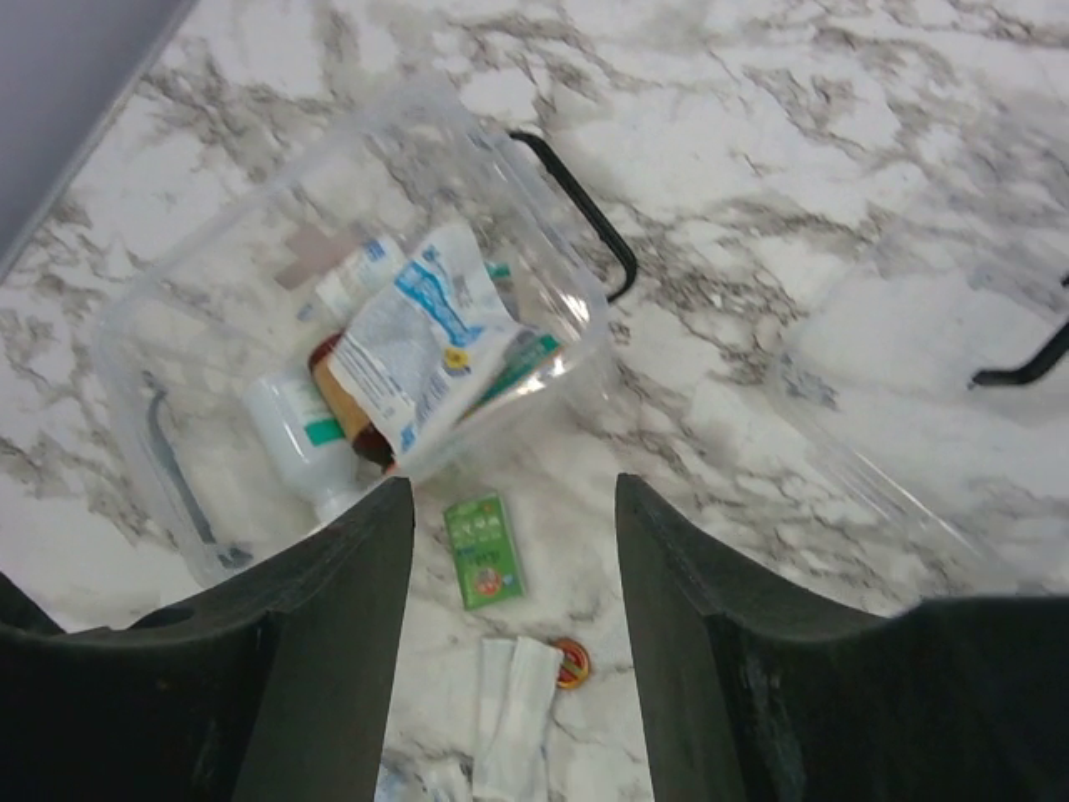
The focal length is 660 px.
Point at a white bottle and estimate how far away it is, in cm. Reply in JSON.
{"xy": [306, 443], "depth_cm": 36.8}
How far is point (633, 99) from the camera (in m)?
0.418
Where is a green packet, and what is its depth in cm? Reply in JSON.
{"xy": [476, 525], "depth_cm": 36.6}
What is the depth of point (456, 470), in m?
0.396
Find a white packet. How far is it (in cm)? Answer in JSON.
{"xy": [421, 351], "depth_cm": 35.1}
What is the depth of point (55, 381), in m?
0.462
